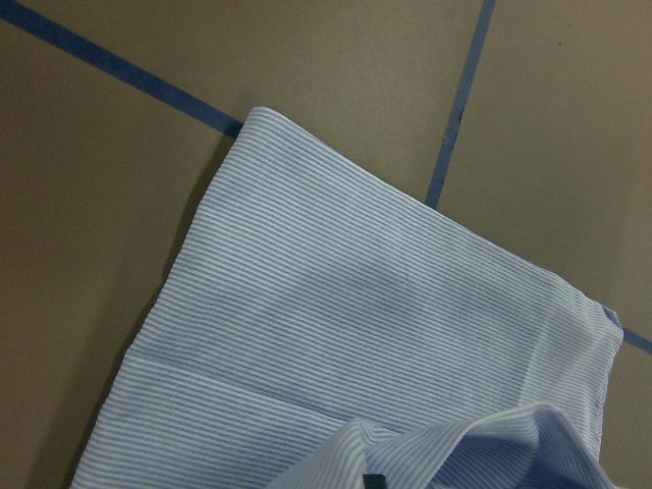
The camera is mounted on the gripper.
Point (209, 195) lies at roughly 231mm from the camera.
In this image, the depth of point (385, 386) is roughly 277mm.
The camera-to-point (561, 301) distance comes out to 335mm.
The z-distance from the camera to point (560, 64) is 359mm.
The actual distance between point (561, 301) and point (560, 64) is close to 179mm.
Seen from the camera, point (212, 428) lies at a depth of 225mm.
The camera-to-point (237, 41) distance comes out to 246mm.
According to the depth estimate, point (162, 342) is 219mm from the camera.
